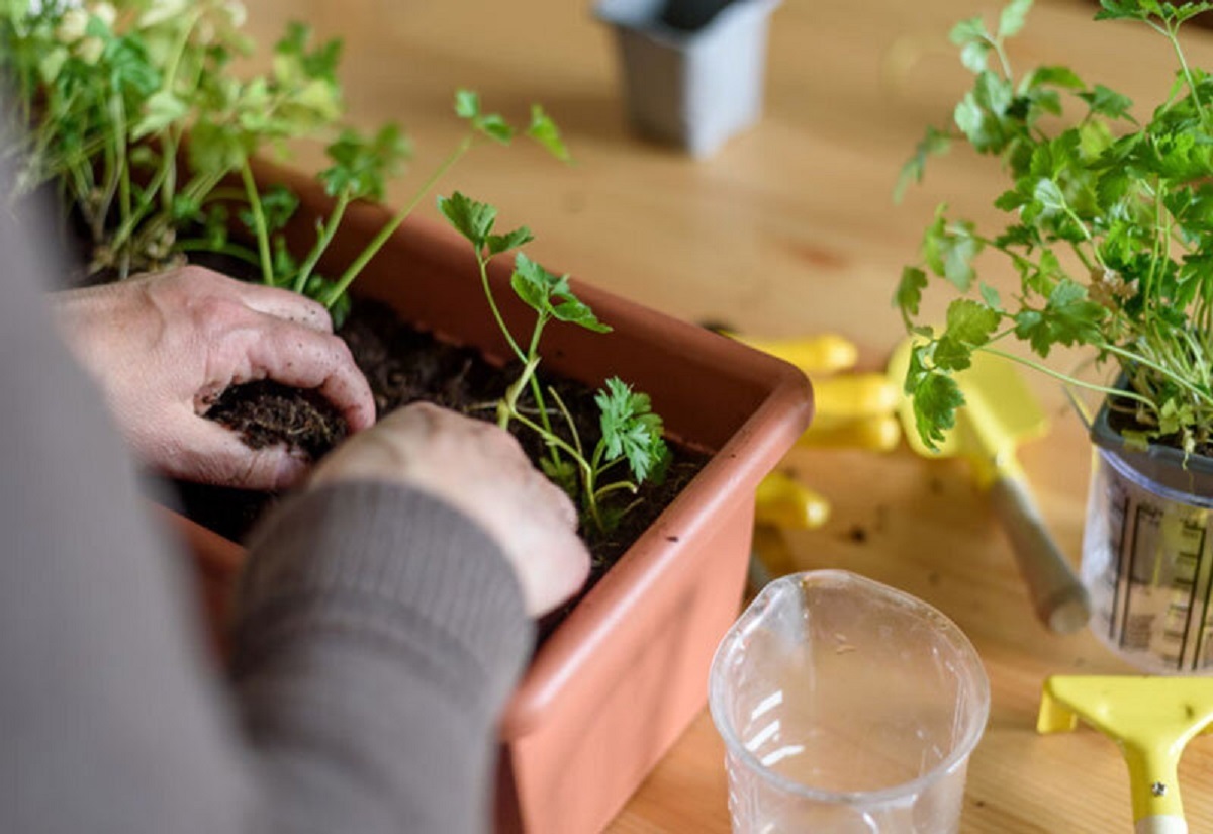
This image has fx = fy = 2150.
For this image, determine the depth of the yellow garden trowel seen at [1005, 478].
103.5 cm
